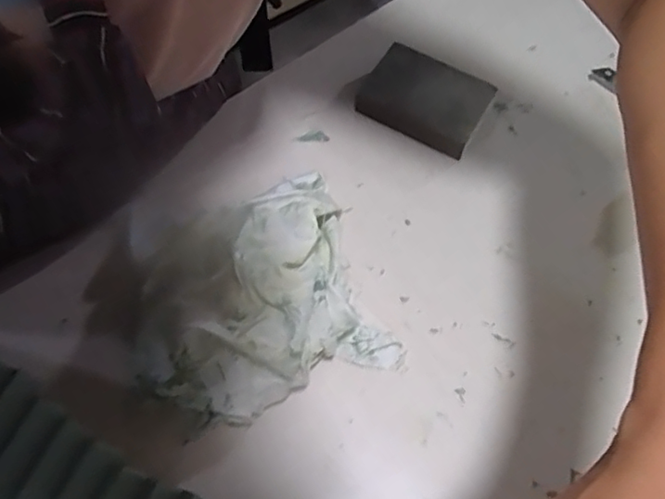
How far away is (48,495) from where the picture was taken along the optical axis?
0.773ft

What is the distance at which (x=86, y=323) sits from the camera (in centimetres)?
39.7

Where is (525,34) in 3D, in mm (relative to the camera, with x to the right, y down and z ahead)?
(181, -201, 545)

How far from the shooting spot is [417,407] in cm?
37.9

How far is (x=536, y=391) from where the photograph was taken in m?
0.391

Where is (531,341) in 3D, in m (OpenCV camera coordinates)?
(0.140, 0.065, 0.409)

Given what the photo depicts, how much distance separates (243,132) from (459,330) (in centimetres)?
23.5

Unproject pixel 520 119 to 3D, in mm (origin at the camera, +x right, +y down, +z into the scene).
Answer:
(162, -112, 502)

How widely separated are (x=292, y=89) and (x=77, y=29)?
0.302m

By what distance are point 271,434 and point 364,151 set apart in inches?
9.31

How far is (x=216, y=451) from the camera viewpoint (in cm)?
35.8

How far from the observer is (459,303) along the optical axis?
0.416m

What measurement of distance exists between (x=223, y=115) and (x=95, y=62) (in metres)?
0.264

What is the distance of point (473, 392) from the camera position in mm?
385

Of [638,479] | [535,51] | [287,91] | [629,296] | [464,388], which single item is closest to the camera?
[638,479]

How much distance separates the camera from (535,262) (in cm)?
44.0

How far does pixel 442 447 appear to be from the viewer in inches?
14.40

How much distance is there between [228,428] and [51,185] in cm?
18.5

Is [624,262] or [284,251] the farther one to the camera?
[624,262]

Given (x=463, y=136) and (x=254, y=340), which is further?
(x=463, y=136)

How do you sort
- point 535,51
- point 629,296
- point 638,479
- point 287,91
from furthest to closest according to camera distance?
1. point 535,51
2. point 287,91
3. point 629,296
4. point 638,479

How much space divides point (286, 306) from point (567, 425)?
20.2 centimetres
